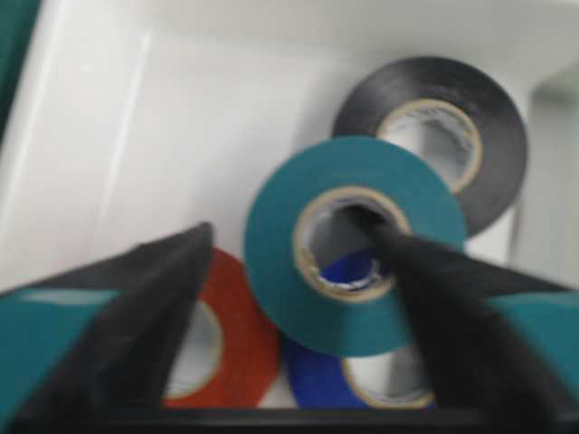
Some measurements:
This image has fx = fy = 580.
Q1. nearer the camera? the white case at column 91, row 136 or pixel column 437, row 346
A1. Pixel column 437, row 346 is nearer.

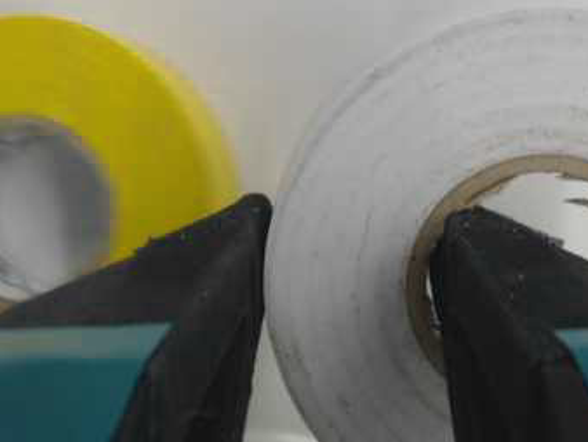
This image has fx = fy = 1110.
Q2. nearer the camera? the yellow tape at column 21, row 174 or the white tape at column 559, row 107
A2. The white tape is nearer.

